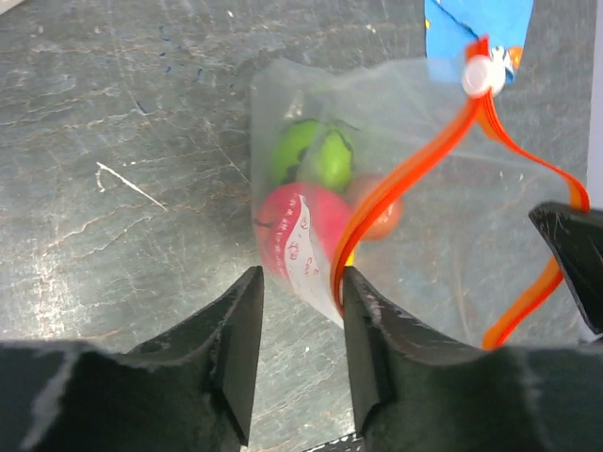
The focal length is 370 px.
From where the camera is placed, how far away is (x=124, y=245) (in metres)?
0.325

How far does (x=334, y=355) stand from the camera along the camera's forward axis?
43.4 cm

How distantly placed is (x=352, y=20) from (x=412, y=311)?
1.185 feet

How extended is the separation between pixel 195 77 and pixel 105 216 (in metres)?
0.149

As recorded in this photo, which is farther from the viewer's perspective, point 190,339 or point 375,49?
point 375,49

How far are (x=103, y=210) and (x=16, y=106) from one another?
0.099 m

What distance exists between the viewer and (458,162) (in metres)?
0.498

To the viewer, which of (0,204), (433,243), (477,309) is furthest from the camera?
(477,309)

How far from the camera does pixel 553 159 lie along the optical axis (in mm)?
595

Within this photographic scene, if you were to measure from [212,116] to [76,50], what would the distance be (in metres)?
0.118

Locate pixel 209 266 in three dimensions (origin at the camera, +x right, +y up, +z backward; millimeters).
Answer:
(-96, -41, -360)

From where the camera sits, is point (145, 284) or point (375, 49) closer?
point (145, 284)

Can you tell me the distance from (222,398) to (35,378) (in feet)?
0.156

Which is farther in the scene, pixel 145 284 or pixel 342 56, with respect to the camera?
pixel 342 56

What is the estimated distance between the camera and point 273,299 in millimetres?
394

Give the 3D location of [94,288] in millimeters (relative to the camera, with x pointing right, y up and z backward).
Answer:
(-185, -55, -317)

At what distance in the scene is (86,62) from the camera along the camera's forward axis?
0.301 meters

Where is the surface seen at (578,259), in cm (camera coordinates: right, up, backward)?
(15.8, -2.0, -21.2)

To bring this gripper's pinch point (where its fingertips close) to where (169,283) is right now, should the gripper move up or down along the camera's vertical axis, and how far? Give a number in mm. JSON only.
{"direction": "down", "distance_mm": 36}

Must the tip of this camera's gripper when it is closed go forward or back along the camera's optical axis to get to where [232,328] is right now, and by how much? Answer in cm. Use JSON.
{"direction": "back", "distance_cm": 6.2}

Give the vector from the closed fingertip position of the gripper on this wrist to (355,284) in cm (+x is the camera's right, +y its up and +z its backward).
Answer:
(1.8, 0.0, 2.9)

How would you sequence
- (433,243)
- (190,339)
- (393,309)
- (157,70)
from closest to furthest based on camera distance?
(190,339) < (393,309) < (157,70) < (433,243)

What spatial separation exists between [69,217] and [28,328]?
0.313 feet

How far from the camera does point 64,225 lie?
0.995 ft

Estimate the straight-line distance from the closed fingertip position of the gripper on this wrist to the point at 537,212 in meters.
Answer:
0.171

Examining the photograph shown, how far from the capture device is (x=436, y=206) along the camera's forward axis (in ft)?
1.598

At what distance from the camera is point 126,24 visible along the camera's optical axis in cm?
31.1
